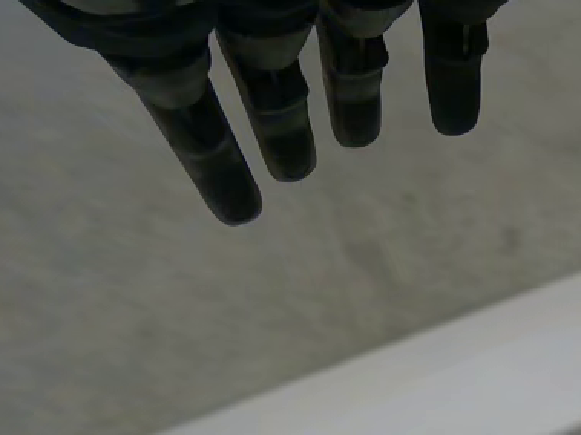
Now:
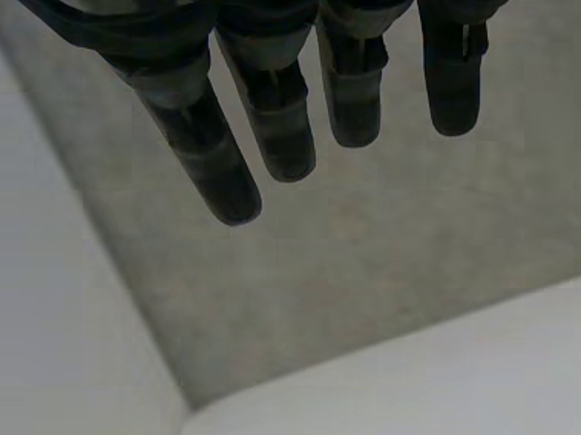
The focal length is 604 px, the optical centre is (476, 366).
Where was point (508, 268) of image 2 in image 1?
[235, 366]
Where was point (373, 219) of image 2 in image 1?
[49, 316]
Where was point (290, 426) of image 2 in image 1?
out of view
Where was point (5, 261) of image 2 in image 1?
out of view
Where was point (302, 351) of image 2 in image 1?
out of view
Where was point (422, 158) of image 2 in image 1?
[114, 242]
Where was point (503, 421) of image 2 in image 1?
out of view
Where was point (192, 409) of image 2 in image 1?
out of view
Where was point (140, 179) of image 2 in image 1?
out of view
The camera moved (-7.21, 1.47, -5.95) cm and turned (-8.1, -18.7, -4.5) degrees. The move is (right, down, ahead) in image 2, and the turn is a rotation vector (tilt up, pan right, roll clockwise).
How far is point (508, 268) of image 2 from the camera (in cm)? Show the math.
Same point in image 1: (235, 366)
Lens distortion: small
Without the rotation = (235, 366) rotated by (8.1, 18.7, 4.5) degrees = (446, 272)
Shift in x = 446 - 508 = -62 px
Pixels from centre = 446 - 476 = -30 px
Depth = (focal length * move right - pixels from centre * move ahead) / shift = (604 * (-7.21) - (-30) * (-5.95)) / (-62) = (-4354.84 - 178.5) / (-62) = -4533.34 / (-62) = 73.1 cm
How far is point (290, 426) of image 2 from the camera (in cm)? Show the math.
Same point in image 1: out of view, so can't triangulate
Estimated depth: about 57.8 cm
